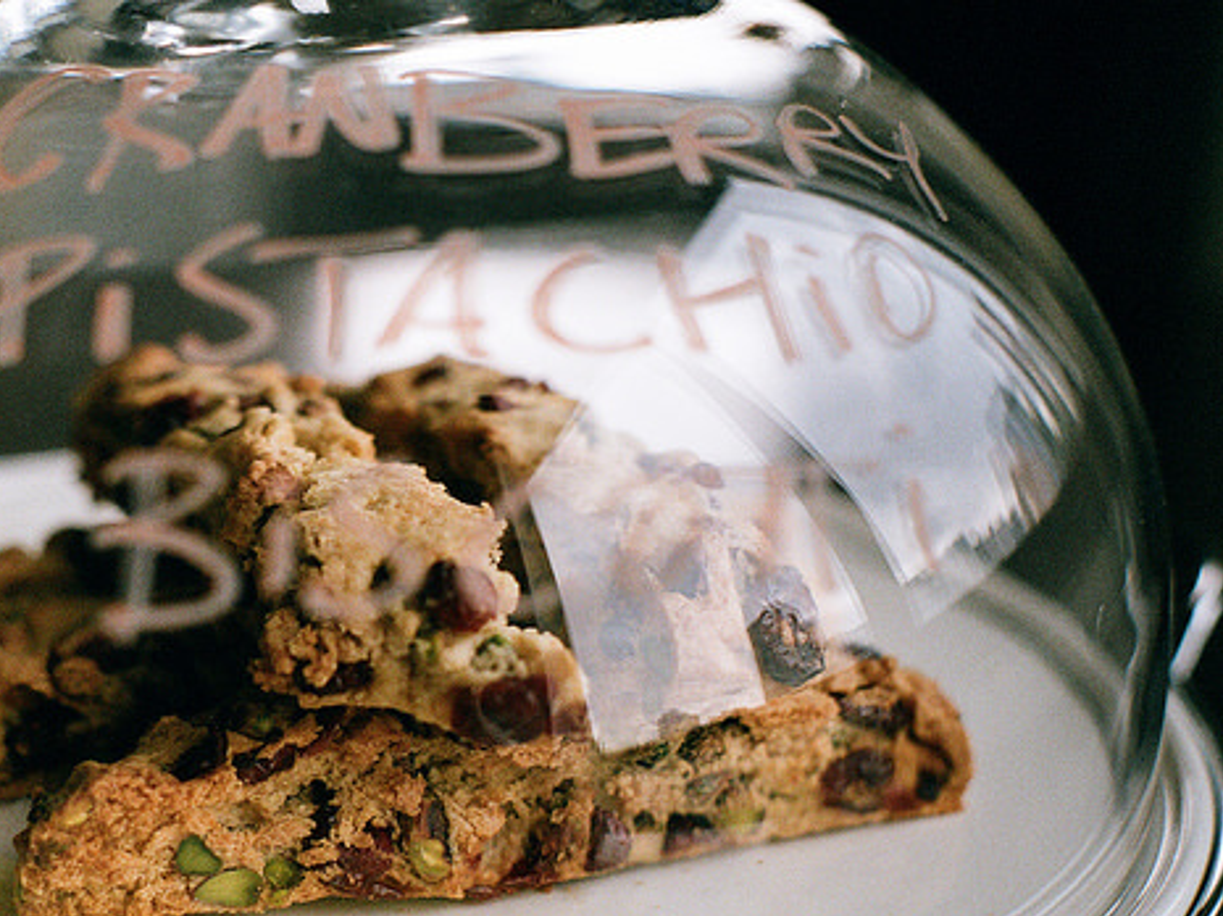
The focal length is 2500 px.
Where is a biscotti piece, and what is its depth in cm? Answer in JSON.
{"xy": [458, 809], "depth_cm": 34.6}
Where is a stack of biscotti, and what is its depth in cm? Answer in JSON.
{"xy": [369, 672], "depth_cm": 32.9}
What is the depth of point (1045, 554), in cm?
37.9
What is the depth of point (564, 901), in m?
0.35
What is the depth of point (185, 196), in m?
0.36
